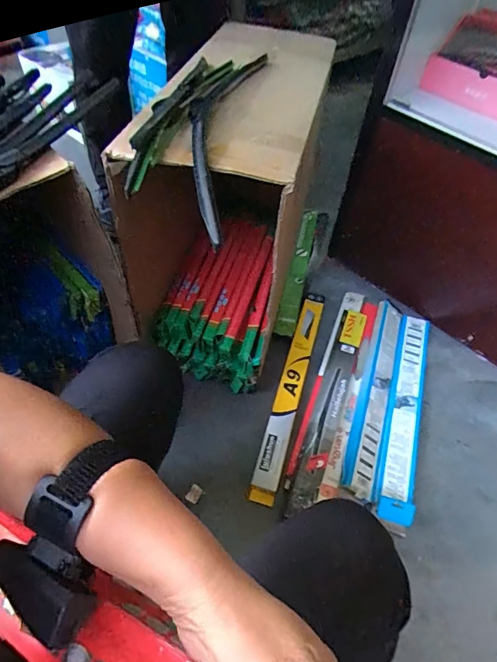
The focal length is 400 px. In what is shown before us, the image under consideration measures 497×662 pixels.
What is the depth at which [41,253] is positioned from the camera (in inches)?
30.52

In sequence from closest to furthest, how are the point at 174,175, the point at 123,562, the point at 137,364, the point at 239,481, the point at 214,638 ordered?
the point at 214,638 → the point at 123,562 → the point at 137,364 → the point at 174,175 → the point at 239,481

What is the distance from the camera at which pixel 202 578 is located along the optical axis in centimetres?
21.4

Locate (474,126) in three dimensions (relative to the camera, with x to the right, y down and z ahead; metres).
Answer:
(0.520, -0.471, 0.928)

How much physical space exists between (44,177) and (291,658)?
24.55 inches

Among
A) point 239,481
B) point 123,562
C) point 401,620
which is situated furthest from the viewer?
point 239,481

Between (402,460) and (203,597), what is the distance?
2.402 ft

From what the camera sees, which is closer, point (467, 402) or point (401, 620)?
point (401, 620)

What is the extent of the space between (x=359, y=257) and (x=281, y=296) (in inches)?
12.11

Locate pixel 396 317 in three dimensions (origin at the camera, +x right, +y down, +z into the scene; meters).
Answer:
(0.393, -0.036, 1.072)

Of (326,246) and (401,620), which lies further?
(326,246)

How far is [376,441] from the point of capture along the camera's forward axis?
0.853m

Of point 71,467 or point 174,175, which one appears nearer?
point 71,467

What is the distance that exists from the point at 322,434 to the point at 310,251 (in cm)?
58.4

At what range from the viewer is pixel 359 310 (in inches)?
43.12

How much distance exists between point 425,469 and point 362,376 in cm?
23.5

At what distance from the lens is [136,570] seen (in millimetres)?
223

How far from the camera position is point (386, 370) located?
3.134 feet

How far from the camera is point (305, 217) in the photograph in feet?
4.199

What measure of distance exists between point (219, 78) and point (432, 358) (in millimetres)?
806

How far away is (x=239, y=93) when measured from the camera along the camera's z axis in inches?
34.74

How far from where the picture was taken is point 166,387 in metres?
0.540

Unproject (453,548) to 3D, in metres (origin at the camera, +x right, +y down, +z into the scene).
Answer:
(0.398, 0.423, 0.783)
